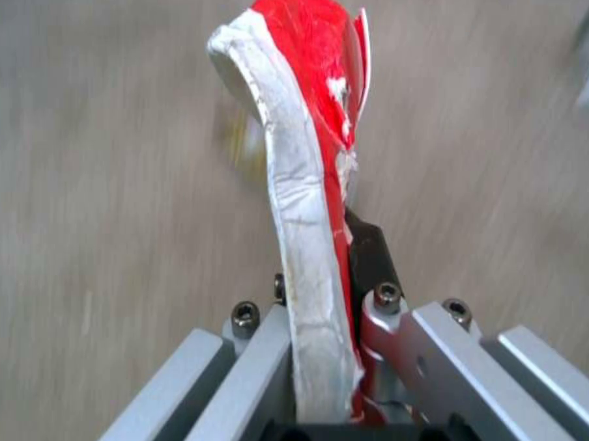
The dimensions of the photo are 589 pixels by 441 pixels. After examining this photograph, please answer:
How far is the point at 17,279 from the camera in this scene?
324mm

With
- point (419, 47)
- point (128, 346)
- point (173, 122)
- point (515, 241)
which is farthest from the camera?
point (419, 47)

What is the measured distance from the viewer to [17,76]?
0.493m

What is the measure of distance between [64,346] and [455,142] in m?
0.503

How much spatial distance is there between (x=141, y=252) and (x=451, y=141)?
423 mm

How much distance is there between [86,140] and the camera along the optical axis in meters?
0.427

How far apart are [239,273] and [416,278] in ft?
0.620

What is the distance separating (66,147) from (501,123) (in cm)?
62.3

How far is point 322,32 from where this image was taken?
109 millimetres

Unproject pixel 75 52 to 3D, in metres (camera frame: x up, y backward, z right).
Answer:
(0.213, -0.533, -0.367)

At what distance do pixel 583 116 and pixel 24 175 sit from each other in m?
0.798

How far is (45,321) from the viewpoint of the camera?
11.96 inches

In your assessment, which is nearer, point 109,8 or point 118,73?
point 118,73

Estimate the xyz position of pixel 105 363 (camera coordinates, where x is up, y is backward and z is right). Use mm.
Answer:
(-97, -286, -170)

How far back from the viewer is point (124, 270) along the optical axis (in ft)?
1.091

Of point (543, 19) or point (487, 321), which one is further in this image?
point (543, 19)

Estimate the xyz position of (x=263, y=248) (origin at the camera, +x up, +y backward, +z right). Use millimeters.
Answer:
(-23, -352, -34)

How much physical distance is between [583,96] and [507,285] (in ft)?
1.193

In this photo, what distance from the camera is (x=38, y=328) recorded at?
0.300 meters

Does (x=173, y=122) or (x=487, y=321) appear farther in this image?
(x=173, y=122)

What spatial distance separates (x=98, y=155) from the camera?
1.360ft

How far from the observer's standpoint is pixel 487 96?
1.675ft

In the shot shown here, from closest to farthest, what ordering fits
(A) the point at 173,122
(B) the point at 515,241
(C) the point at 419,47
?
(B) the point at 515,241 → (A) the point at 173,122 → (C) the point at 419,47
